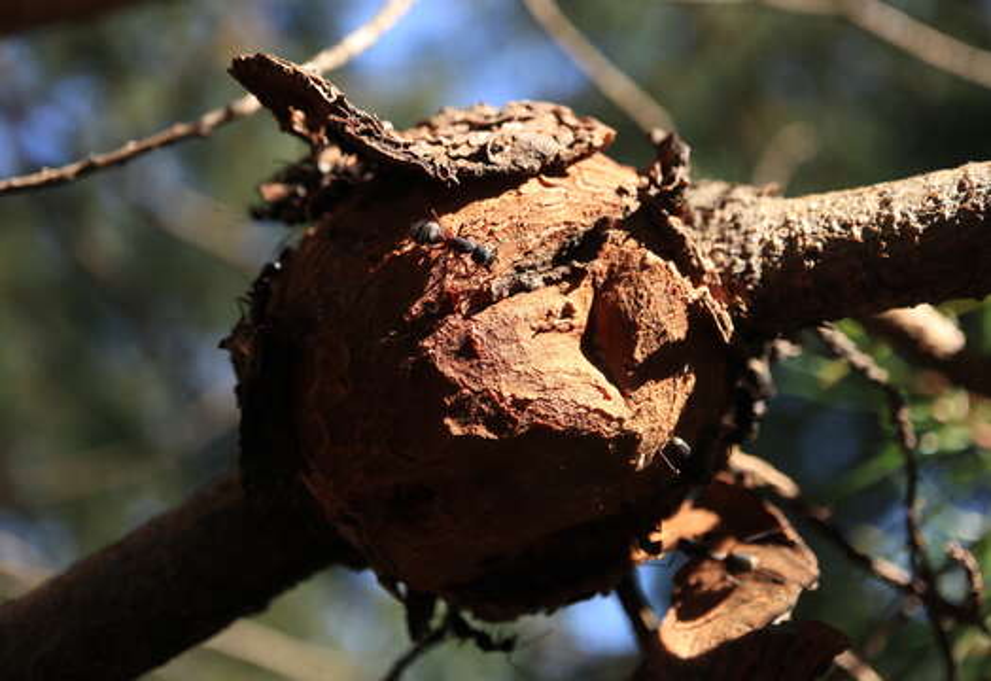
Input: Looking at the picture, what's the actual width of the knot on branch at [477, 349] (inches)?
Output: roughly 2.2 in
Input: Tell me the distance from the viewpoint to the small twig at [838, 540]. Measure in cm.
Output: roughly 22.4 cm
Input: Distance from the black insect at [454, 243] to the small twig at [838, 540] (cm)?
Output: roughly 6.9 cm
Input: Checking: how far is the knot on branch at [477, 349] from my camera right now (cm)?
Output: roughly 18.5 cm
